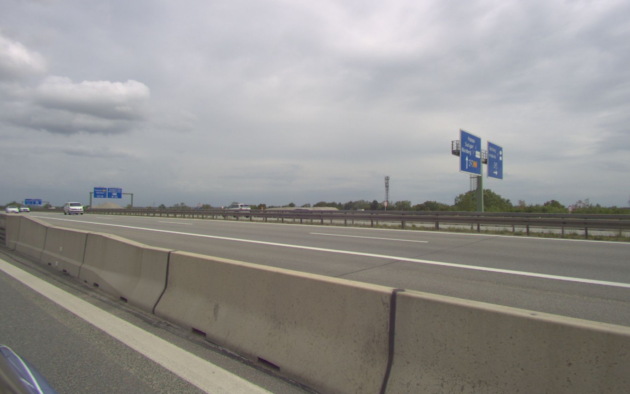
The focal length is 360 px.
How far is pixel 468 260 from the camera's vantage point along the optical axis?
28.8ft

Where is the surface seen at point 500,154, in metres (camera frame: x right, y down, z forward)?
(23.25, -5.12, 44.90)

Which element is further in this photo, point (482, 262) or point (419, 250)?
point (419, 250)

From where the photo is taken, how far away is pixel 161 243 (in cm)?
1361

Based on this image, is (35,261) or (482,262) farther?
(35,261)

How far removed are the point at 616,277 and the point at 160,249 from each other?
12.0 m

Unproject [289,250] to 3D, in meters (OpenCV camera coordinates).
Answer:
(-0.81, 1.62, 11.01)

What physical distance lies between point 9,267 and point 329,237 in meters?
10.4

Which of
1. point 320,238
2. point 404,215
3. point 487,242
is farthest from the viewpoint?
point 404,215

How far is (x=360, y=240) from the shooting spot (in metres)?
13.8

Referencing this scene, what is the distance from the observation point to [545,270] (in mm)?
7324

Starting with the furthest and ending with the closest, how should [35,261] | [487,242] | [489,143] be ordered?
[489,143]
[487,242]
[35,261]

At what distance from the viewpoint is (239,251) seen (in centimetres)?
1099

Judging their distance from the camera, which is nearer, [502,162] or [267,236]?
[267,236]

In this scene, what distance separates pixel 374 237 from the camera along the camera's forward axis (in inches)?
578

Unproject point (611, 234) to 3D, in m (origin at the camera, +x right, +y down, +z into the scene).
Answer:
(12.38, 1.53, 14.92)

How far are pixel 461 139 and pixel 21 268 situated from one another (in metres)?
36.0

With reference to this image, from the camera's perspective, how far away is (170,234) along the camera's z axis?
58.6ft

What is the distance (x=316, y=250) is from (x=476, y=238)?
6.73m

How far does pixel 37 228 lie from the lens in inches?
399

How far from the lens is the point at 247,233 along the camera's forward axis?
58.4 feet

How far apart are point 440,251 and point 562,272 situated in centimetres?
337

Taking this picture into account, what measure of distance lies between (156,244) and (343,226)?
11.5 m
